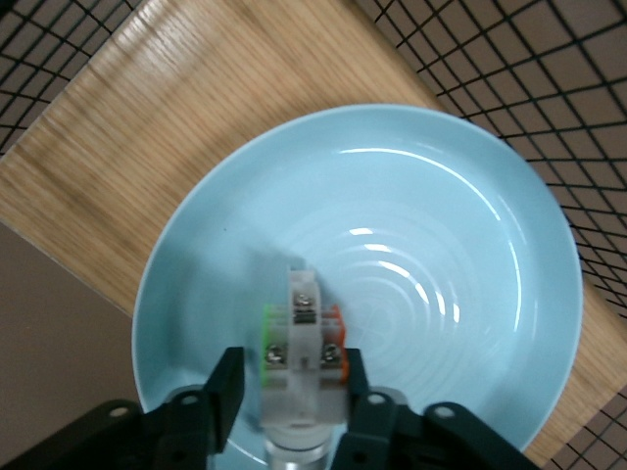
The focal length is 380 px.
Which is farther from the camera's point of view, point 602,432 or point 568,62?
point 602,432

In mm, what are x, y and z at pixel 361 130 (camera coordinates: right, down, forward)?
(17, -41, 142)

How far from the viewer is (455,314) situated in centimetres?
17.2

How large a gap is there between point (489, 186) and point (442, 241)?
29 millimetres

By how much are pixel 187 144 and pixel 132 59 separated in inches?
1.36

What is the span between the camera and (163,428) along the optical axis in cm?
10.5

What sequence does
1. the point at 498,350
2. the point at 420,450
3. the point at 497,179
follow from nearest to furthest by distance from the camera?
1. the point at 420,450
2. the point at 497,179
3. the point at 498,350

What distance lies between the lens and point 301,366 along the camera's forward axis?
5.09 inches

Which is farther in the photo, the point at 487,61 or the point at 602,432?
the point at 602,432

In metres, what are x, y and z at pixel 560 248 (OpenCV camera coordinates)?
(0.101, 0.004, 0.156)

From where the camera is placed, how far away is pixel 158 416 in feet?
0.38

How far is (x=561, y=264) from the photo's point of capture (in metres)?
0.16

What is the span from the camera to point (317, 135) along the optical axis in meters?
0.14

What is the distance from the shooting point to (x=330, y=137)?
142mm

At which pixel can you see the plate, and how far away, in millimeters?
[441,246], 164 millimeters

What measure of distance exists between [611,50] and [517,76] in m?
0.04

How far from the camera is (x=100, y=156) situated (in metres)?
0.14

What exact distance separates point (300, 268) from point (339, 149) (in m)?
0.05
